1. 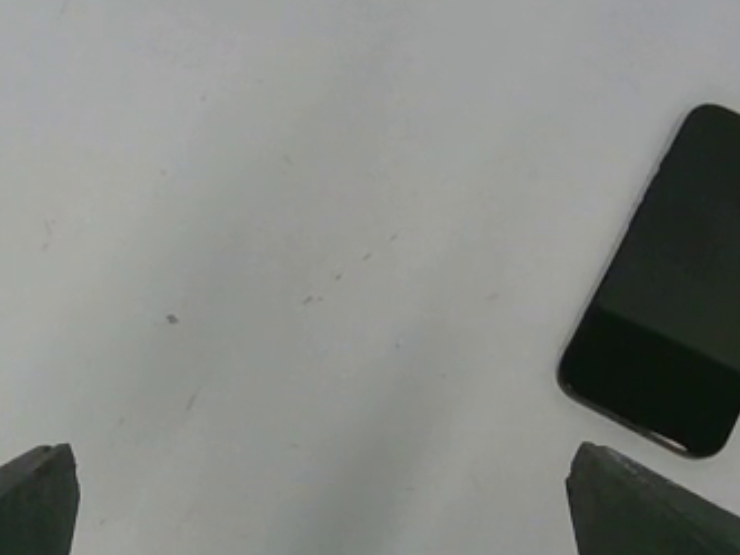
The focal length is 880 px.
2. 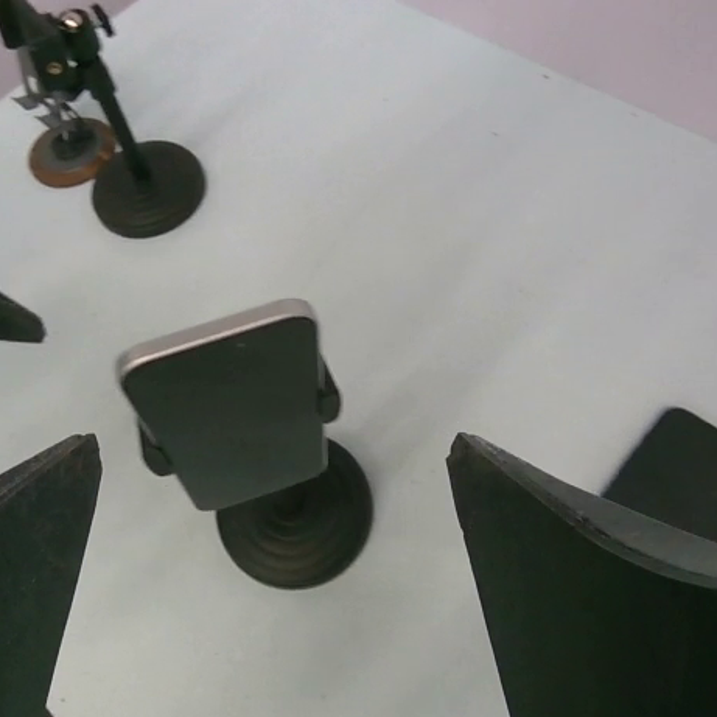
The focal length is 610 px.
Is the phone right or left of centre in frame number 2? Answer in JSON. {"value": "left"}
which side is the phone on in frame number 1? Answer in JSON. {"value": "right"}
